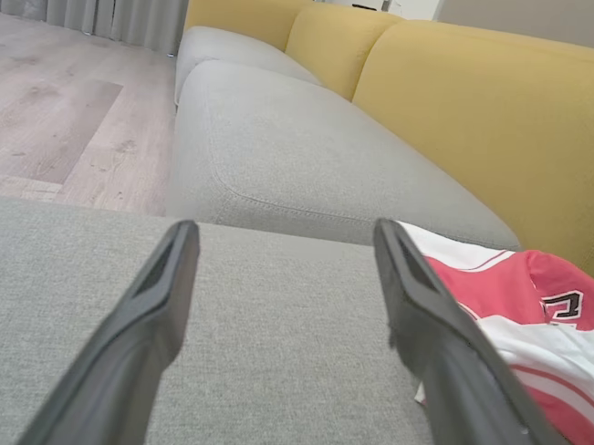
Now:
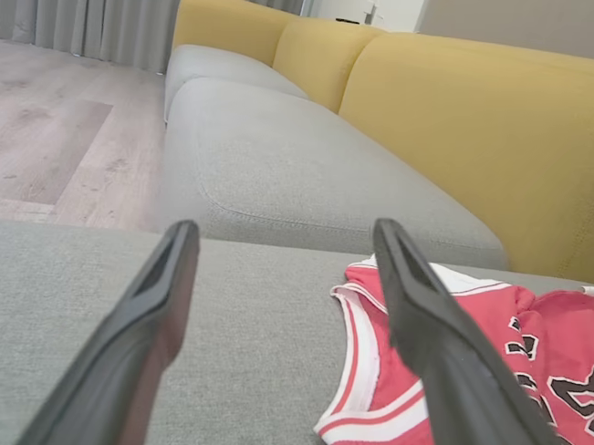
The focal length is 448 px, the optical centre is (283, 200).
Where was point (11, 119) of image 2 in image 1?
[20, 95]
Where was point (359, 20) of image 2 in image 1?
[376, 6]
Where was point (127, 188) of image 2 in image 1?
[136, 170]
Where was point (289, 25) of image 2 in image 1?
[304, 10]
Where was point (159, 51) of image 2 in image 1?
[170, 32]
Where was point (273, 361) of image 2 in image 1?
[295, 359]
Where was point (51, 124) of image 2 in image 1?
[61, 102]
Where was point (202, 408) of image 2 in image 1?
[221, 408]
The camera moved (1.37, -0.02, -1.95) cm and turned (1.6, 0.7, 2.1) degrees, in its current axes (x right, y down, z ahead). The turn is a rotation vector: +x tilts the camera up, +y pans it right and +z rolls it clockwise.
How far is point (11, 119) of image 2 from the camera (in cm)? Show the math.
Same point in image 1: (20, 95)
Lens distortion: small
Without the rotation = (20, 95) rotated by (-1.6, -0.7, -2.1) degrees = (11, 117)
Disparity in y = 117 - 119 = -2 px, too small to triangulate
Depth: about 166.9 cm
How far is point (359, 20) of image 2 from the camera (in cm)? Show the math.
Same point in image 1: (376, 6)
Lens distortion: small
Without the rotation = (376, 6) rotated by (-1.6, -0.7, -2.1) degrees = (362, 18)
Disparity in x = 362 - 359 = 3 px, too small to triangulate
Depth: about 241.2 cm
